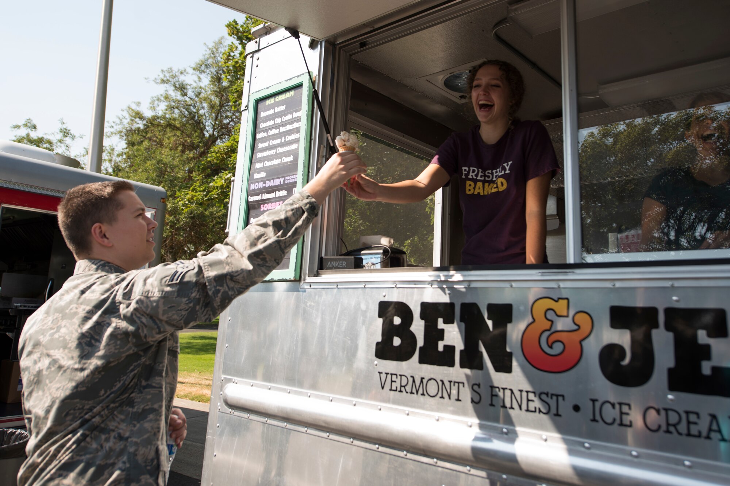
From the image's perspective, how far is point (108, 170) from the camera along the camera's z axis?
21.1m

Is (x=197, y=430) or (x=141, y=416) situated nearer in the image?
(x=141, y=416)

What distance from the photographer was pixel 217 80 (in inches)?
809

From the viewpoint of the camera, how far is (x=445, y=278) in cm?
214

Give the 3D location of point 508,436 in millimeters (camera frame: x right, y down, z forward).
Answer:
(509, 689, 1832)

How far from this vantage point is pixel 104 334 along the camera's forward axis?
4.75ft

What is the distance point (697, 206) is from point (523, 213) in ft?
2.35

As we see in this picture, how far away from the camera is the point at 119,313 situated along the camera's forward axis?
1.45 metres

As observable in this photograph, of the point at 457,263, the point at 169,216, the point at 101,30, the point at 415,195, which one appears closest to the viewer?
the point at 415,195

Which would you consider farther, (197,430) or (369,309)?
(197,430)

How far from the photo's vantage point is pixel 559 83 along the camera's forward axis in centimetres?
377

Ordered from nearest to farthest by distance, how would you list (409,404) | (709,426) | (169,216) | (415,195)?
(709,426) → (409,404) → (415,195) → (169,216)

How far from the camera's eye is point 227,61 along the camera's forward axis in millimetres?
15594

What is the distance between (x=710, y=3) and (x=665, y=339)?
7.11 feet

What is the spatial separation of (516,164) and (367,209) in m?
1.58

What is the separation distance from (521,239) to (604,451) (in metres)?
0.96

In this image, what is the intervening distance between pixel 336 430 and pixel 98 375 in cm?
117

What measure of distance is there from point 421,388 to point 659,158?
62.7 inches

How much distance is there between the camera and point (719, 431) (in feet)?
4.78

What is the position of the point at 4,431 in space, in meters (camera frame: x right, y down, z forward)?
(-2.96, 1.55, 4.24)

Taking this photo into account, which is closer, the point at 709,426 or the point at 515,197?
the point at 709,426

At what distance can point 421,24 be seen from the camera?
2.68 meters

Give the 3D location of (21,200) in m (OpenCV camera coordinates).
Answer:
(-3.24, -0.40, 4.88)
